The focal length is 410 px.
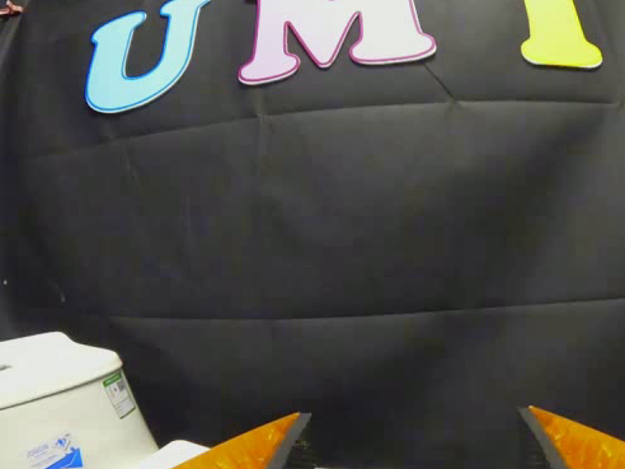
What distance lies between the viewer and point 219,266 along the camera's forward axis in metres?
0.664

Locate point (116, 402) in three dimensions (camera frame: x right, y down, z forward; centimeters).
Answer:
(-27.6, 24.3, 45.0)

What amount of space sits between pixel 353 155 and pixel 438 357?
0.380m

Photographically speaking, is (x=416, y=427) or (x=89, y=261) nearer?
(x=416, y=427)

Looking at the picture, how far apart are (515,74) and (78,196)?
848mm

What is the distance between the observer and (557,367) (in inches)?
21.17

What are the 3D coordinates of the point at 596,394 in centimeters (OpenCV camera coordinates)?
(46.0, 32.2, 51.8)

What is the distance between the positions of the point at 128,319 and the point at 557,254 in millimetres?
757

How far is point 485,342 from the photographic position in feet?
1.862

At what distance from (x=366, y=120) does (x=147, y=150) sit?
39.8 centimetres

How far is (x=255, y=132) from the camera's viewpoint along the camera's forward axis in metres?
0.646

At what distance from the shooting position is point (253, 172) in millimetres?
647

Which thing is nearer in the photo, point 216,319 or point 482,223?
point 482,223

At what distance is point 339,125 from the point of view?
24.19 inches

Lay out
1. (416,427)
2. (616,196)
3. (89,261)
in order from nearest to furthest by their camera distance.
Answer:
(616,196)
(416,427)
(89,261)

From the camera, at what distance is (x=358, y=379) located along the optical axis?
61.5cm

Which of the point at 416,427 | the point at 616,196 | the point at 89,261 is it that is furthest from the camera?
the point at 89,261

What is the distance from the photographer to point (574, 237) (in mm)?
531

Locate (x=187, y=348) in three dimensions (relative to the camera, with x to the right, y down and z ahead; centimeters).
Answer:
(-23.2, 22.6, 68.0)

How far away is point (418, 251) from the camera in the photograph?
23.27 inches

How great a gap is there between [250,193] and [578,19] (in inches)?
26.51

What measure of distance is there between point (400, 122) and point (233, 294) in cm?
40.8
